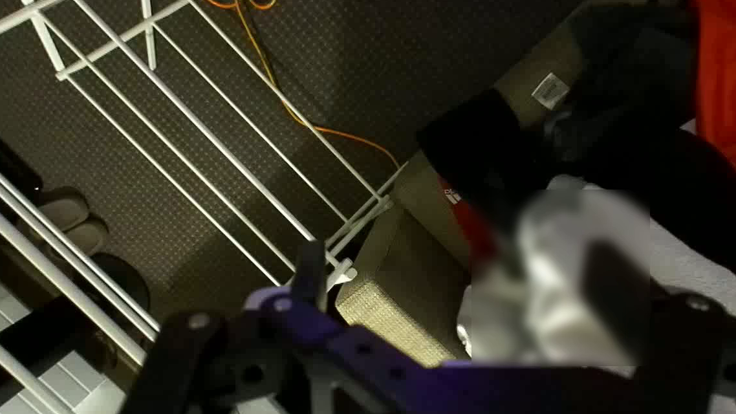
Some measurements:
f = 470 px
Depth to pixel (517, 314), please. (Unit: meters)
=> About 0.734 m
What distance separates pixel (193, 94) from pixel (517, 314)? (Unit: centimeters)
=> About 110.5 cm
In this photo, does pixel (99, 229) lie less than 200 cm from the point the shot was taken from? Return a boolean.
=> True
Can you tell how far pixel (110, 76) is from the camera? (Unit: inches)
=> About 55.3 in
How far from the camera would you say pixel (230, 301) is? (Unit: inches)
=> About 62.8 in
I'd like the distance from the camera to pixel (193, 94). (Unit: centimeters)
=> About 138.7 cm
